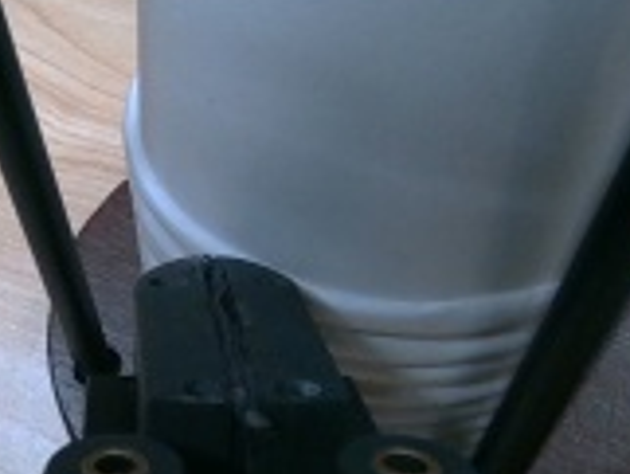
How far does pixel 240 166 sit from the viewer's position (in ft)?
0.27

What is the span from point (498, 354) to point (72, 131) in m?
0.14

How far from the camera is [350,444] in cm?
7.6

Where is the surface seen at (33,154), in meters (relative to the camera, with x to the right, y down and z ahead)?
(-0.034, -0.010, 0.101)

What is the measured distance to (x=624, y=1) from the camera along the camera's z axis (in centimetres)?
7.5

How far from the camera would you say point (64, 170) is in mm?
192

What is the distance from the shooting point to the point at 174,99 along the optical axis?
83mm

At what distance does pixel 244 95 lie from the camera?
77 millimetres

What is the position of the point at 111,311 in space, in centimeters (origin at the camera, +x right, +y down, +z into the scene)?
(-3.8, 1.4, 15.5)

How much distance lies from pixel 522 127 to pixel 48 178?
5.8cm

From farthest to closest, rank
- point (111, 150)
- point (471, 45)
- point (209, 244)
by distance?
point (111, 150) → point (209, 244) → point (471, 45)

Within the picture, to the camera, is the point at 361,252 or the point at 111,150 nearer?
the point at 361,252

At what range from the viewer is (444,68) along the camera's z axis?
0.226 feet

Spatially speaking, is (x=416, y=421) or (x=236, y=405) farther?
(x=416, y=421)

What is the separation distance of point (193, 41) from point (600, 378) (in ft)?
0.34

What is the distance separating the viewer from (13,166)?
0.332 ft

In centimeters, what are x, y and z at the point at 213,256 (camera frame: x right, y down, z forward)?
(-1.1, 0.2, 9.2)

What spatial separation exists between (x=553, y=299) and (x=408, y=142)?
0.67 inches

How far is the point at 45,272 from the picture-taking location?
4.56 inches

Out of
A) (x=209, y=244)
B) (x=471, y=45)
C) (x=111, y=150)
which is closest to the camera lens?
(x=471, y=45)

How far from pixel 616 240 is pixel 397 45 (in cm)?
2.1
